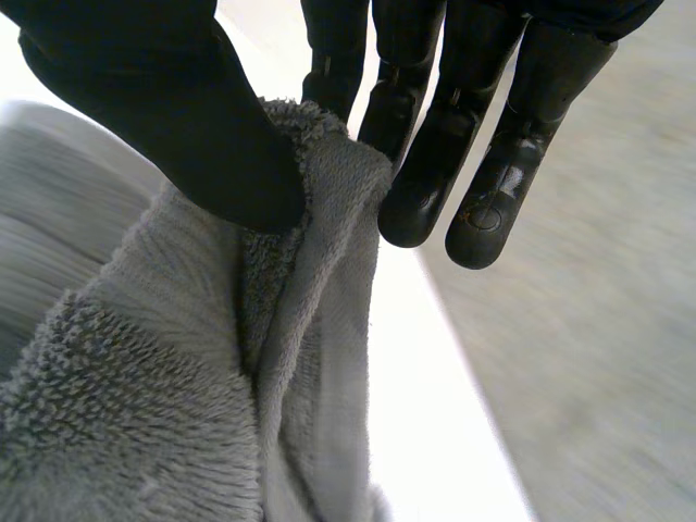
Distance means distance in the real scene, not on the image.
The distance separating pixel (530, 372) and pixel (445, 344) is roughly 0.123m.
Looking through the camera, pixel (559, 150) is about 0.668m away.
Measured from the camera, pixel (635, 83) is 0.634m away.
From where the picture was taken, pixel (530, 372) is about 0.587m away.
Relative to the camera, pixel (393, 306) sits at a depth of 0.576m.
